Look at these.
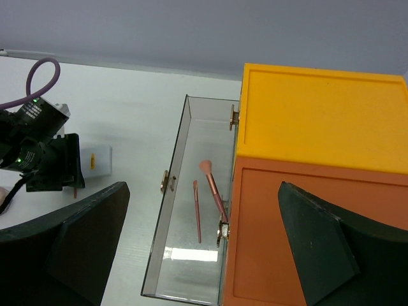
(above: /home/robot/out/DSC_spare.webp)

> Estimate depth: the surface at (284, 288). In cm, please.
23.2 cm
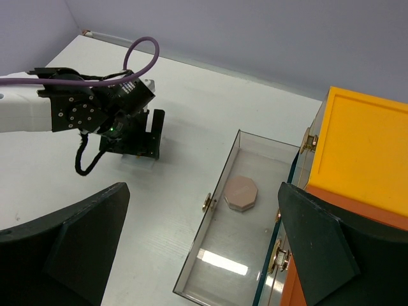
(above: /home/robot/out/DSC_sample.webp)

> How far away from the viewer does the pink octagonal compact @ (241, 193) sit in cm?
49.6 cm
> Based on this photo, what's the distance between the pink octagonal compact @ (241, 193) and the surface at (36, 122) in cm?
36.0 cm
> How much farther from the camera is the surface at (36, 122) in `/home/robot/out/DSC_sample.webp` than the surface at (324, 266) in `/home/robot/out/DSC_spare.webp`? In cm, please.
21.6 cm
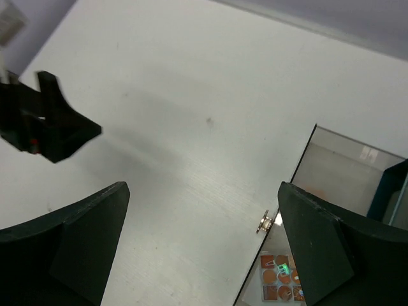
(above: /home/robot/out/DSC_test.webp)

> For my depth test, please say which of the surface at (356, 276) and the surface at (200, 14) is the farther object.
the surface at (200, 14)
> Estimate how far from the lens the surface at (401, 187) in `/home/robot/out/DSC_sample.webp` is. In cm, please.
27.5 cm
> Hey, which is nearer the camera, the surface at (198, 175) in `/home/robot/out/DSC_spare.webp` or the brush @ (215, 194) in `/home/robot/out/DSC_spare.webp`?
the brush @ (215, 194) in `/home/robot/out/DSC_spare.webp`
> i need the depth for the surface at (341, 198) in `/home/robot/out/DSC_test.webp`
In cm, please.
39.8 cm
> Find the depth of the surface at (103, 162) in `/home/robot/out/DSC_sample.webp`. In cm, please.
58.4 cm
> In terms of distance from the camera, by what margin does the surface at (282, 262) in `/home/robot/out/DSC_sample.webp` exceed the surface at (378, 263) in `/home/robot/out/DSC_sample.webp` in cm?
19.4 cm
